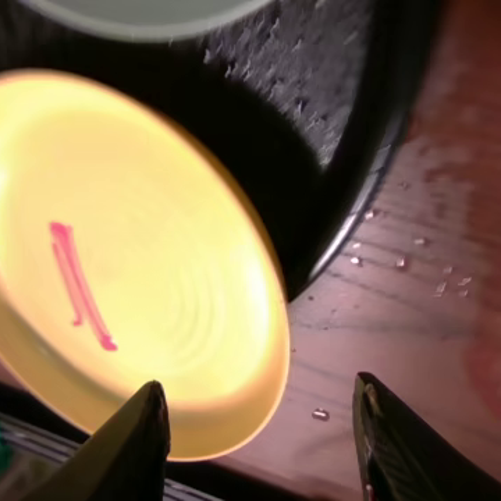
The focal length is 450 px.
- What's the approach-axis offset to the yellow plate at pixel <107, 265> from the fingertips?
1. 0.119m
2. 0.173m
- 1
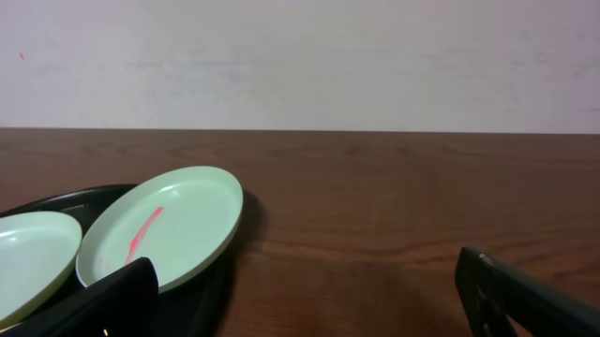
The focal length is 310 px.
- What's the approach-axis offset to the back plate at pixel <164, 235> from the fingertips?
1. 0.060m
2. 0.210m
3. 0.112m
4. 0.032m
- 2
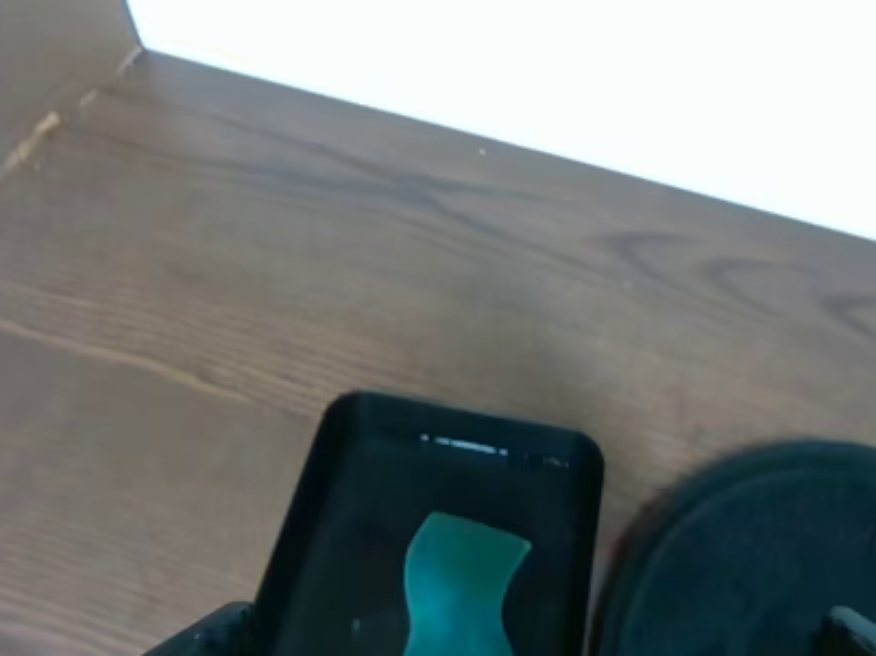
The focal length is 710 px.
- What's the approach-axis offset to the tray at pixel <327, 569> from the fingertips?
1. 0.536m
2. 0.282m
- 2
